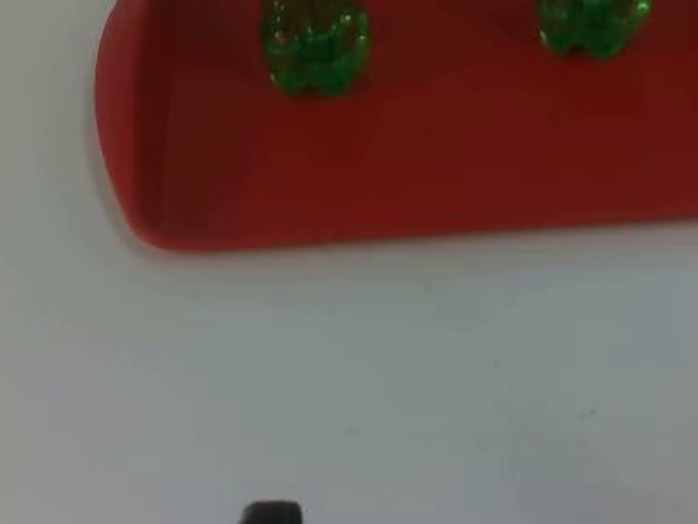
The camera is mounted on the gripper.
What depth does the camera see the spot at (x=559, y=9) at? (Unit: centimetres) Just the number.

59.4

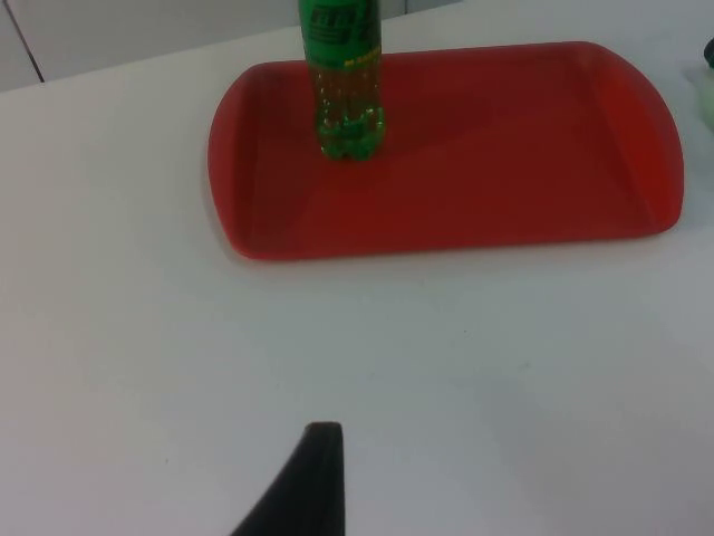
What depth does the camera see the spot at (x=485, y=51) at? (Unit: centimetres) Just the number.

67.1

